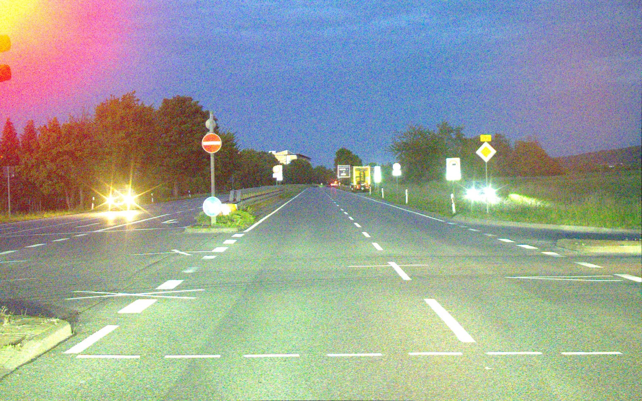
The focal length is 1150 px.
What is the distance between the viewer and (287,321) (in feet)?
41.3

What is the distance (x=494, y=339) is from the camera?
11102 mm

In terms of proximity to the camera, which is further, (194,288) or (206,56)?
(206,56)

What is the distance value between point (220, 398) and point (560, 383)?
259cm

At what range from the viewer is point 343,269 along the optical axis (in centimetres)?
2004

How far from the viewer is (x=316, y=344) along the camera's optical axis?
1077 cm

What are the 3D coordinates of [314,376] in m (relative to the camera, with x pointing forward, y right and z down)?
(8.89, -0.03, 1.39)

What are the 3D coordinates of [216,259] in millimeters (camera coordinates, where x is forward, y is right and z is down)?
(22649, -2018, 1237)

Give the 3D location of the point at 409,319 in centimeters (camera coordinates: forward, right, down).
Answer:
(1267, 101, 135)

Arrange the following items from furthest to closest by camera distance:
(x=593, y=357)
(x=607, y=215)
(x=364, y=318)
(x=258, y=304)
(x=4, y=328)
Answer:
(x=607, y=215), (x=258, y=304), (x=364, y=318), (x=4, y=328), (x=593, y=357)

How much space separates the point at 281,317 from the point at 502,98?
33.9 meters

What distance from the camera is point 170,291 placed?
16.0m

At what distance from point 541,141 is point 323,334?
3513cm

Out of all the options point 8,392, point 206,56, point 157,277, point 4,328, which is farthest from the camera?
point 206,56

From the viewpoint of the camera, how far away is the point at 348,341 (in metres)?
11.1

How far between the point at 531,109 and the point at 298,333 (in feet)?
115

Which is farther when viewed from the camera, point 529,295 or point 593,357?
point 529,295

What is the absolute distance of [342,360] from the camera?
32.3 feet

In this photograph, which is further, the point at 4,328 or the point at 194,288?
the point at 194,288

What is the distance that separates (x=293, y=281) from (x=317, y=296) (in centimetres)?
231

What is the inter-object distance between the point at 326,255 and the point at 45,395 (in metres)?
15.7

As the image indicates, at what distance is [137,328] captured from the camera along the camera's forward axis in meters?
11.9

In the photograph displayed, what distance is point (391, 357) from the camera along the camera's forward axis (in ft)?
33.2
